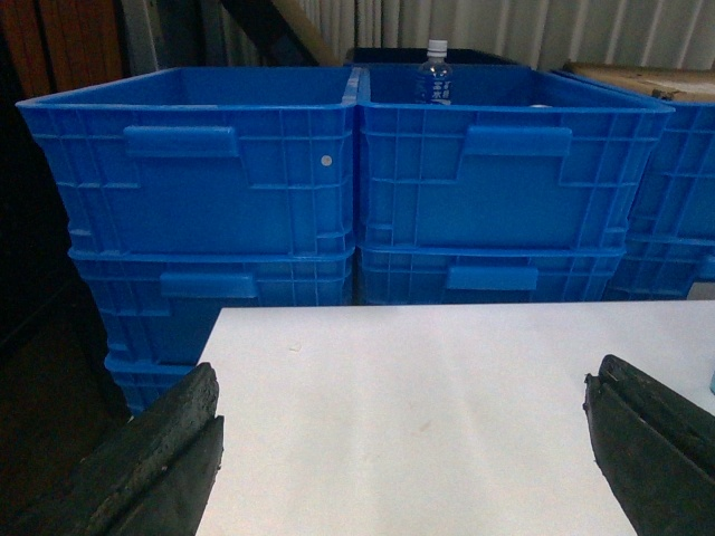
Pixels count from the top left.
The scene depth at the stacked deep blue crates at (345, 178) is 46.4cm.
The actual distance between the stacked deep blue crates at (345, 178) and the spot at (152, 128) is close to 18.5cm.
The spot at (348, 204) and the spot at (468, 489) are 29.7cm apart.
Looking through the camera, the spot at (620, 297) is about 59.2cm away.
In the real scene, the spot at (358, 439) and the spot at (620, 297) are separated by 43.0cm, point to point.
